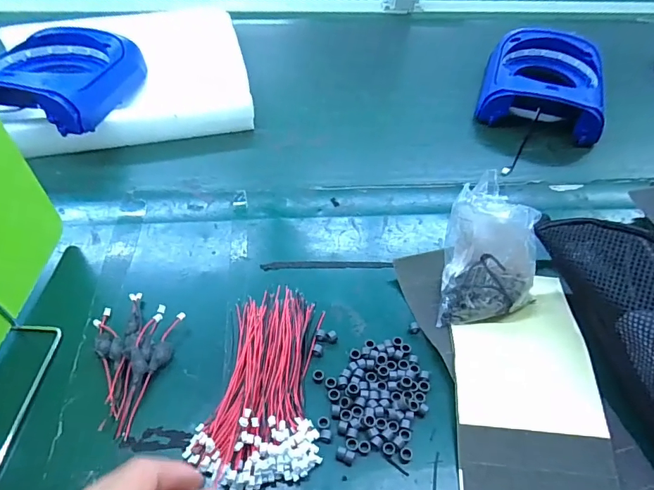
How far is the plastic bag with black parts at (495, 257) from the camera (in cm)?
41.9
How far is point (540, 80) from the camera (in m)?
0.632
